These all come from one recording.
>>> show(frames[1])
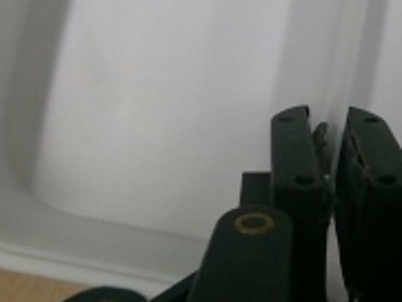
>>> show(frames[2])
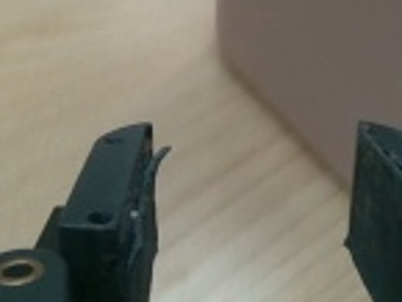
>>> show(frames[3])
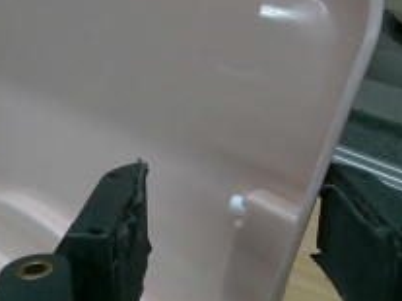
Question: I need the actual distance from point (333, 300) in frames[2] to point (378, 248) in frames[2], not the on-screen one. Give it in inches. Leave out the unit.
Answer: 4.4

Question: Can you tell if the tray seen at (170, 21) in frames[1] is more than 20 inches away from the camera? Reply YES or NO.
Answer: NO

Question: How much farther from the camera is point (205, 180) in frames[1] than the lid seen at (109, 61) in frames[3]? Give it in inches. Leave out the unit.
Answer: 1.1

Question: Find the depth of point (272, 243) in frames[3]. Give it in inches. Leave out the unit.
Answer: 4.0

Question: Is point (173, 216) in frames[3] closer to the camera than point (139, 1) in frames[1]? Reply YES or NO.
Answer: YES

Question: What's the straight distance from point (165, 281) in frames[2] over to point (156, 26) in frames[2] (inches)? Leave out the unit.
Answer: 4.5

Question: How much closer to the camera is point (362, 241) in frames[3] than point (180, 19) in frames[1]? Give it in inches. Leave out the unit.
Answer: 4.5

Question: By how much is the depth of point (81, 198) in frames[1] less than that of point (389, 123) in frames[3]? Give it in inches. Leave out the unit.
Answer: 45.7

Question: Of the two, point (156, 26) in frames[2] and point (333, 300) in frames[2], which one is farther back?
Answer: point (156, 26) in frames[2]

